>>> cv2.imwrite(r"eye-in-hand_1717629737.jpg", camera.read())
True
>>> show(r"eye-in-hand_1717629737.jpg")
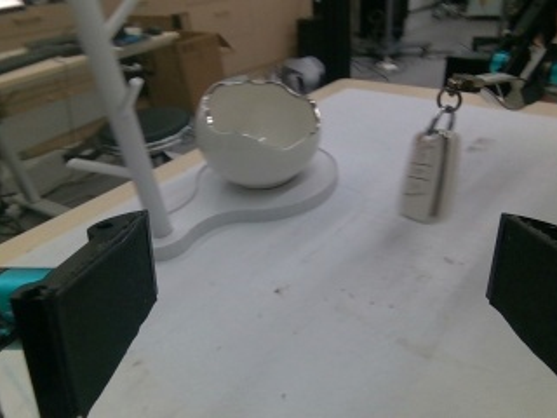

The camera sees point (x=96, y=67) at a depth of 10.9 inches.
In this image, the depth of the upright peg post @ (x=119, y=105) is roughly 11.5 inches.
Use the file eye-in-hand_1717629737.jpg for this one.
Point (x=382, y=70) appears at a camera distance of 120.8 inches.
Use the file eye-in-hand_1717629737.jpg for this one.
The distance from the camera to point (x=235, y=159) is 14.7 inches.
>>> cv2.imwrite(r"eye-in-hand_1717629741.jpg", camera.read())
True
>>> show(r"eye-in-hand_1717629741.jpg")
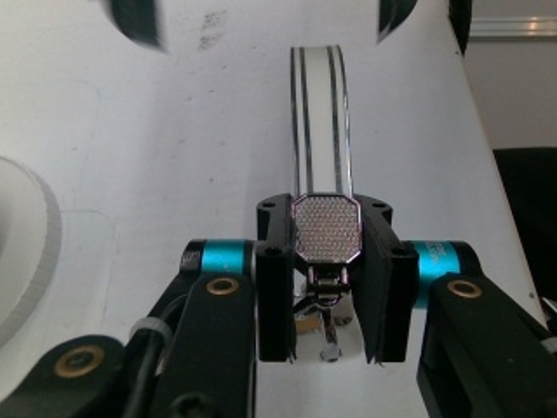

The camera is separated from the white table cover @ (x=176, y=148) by 11.5 inches.
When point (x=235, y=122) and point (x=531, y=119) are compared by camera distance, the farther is point (x=531, y=119).
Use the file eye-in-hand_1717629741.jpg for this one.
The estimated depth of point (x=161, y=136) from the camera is 11.8 inches.
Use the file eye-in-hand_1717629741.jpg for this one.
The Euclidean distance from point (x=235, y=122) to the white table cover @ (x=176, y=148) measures 2.0 inches.
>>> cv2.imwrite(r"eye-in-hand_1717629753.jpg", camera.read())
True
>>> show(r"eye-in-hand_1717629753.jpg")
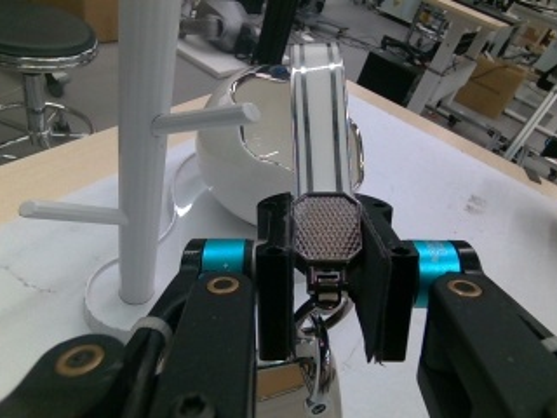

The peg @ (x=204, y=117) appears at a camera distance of 5.2 inches.
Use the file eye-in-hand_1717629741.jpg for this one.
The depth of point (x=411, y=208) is 9.9 inches.
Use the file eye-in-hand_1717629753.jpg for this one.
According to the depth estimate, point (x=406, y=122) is 25.4 inches from the camera.
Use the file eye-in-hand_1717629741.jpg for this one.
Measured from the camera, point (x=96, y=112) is 12.5 inches away.
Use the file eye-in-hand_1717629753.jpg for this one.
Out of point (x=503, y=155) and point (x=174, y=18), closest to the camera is point (x=174, y=18).
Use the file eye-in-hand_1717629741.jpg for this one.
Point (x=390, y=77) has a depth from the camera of 11.9 inches.
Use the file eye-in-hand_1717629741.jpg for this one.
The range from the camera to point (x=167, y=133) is 11.8 inches.
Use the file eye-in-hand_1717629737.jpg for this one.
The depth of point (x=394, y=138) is 20.8 inches.
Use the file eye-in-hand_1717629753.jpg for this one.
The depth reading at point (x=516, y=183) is 21.5 inches.
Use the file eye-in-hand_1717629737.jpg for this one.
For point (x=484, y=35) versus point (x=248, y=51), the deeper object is point (x=484, y=35).
